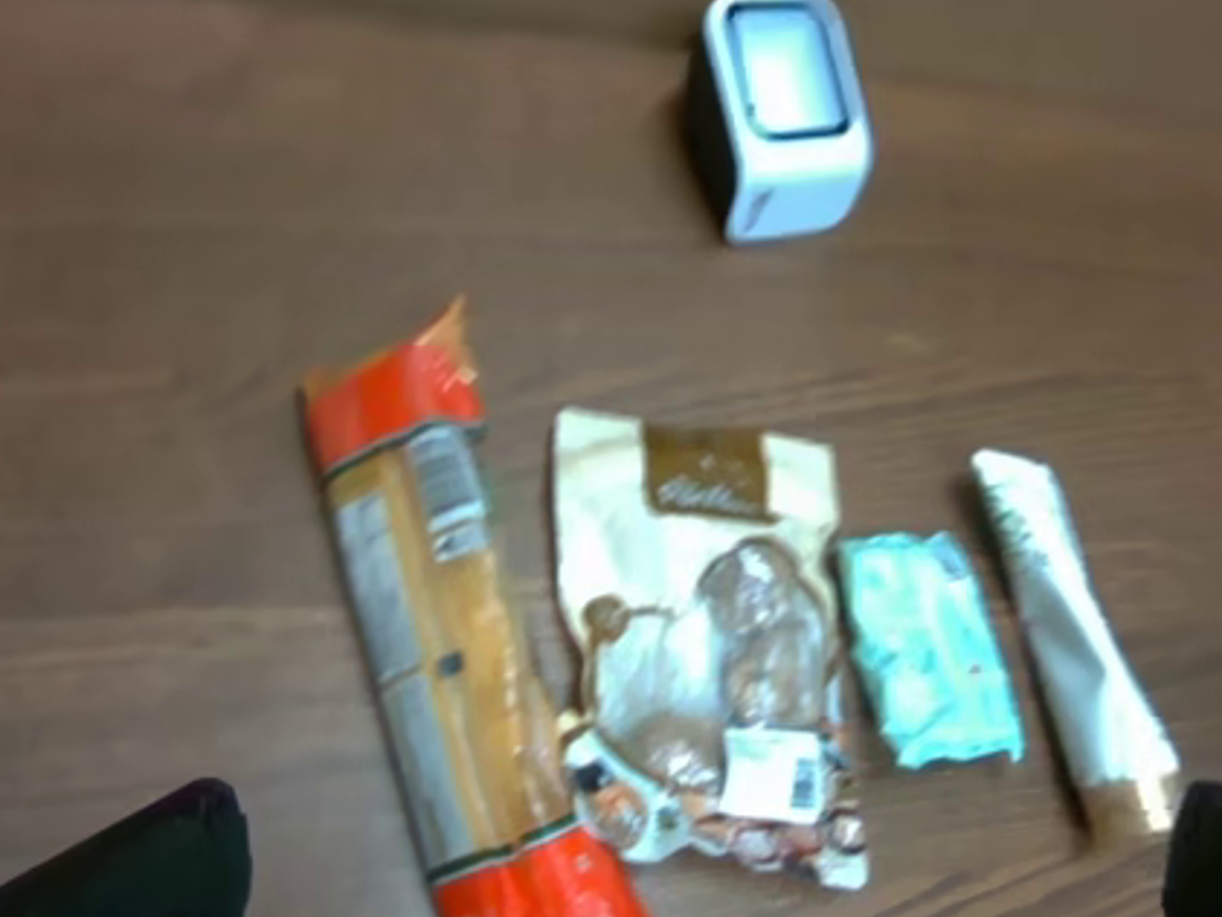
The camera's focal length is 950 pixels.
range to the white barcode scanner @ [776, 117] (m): 0.534
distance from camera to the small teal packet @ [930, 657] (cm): 47.1
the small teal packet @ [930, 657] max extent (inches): 4.5
